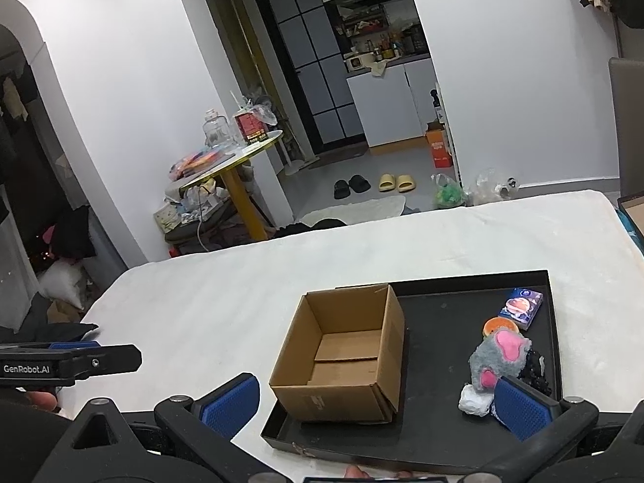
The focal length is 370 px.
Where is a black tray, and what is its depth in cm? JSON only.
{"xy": [446, 313], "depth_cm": 56.5}
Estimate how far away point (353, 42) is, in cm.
248.8
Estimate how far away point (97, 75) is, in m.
1.151
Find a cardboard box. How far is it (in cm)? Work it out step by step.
Position in the image: (337, 368)
Endpoints: (281, 351), (401, 354)
Size in pixels = √((401 − 281)² + (354 − 351)²) = 120 px
Real size ≈ 16.2 cm
Distance = focal length × real size / size in pixels = 370 × 16.2 / 120 = 50.0 cm
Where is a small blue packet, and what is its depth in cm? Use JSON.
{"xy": [522, 304], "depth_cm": 49.6}
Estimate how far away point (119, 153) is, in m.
1.370
